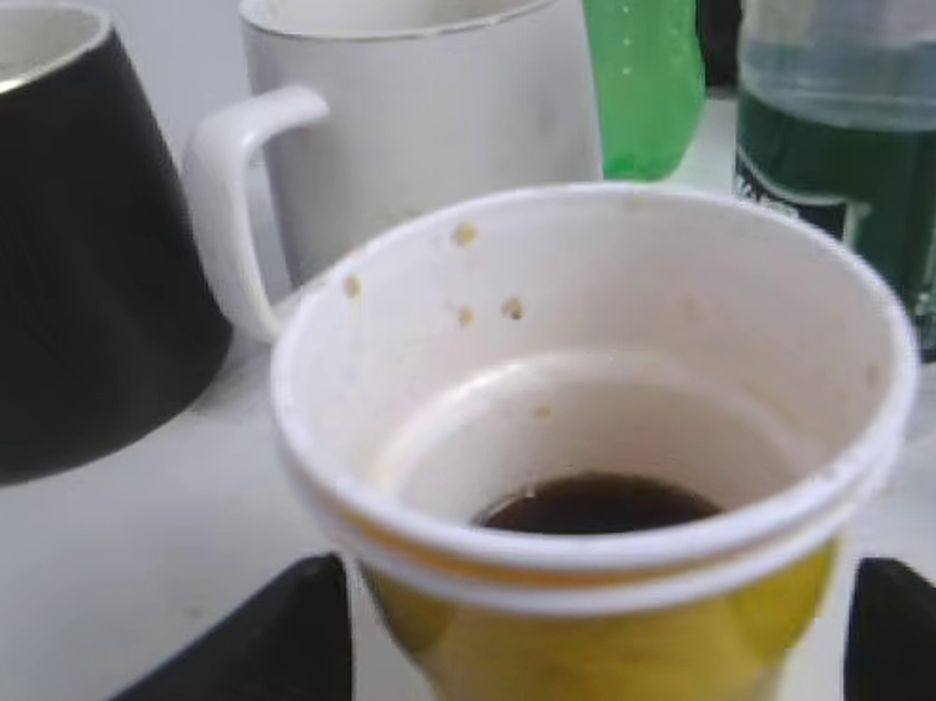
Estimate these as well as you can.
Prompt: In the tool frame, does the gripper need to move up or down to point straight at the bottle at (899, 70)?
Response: up

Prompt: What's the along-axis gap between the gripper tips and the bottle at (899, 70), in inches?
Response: 2.8 in

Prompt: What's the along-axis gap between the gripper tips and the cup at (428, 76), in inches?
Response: 4.3 in

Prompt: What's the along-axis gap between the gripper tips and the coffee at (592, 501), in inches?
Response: 1.1 in

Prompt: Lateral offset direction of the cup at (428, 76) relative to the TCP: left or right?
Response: left

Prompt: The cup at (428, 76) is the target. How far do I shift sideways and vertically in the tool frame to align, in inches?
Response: 1.3 in to the left, 2.5 in up

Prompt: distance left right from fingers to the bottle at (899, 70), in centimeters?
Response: 5.3 cm to the right

